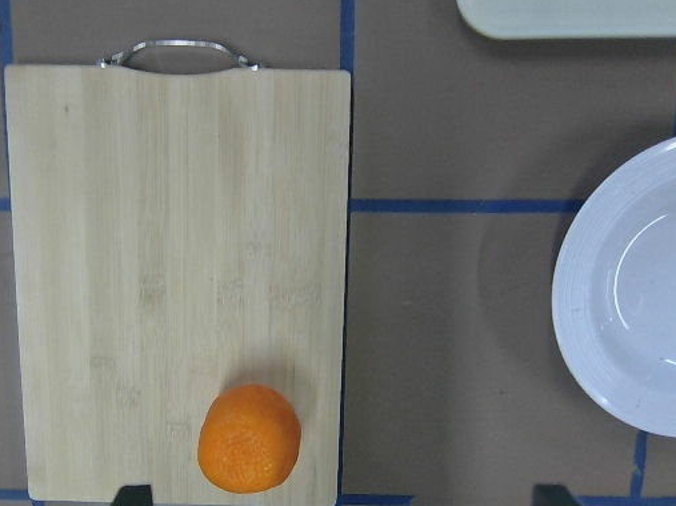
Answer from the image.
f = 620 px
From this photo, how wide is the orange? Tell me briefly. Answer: The breadth of the orange is about 7.1 centimetres.
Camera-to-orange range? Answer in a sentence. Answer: The distance from the camera to the orange is 41.4 centimetres.
